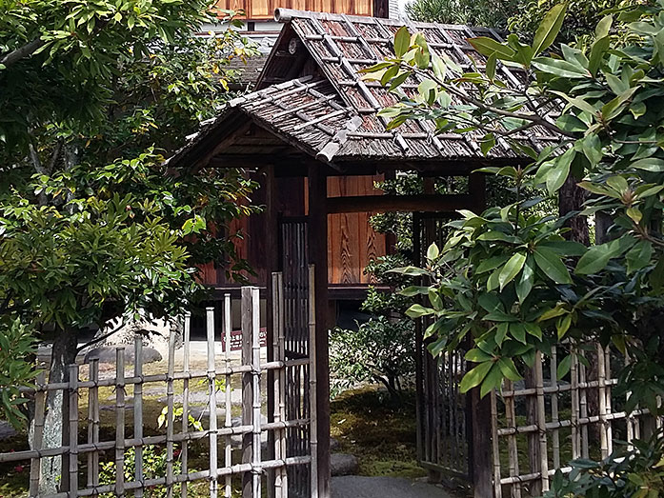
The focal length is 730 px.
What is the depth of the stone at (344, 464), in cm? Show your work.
Edges: (330, 464), (359, 464)
Physical size ≈ 29.8 cm
Apparent size = 359 - 330 = 29 px
Distance = focal length * physical size / apparent size = 730 * 29.8 / 29 = 750.1 cm
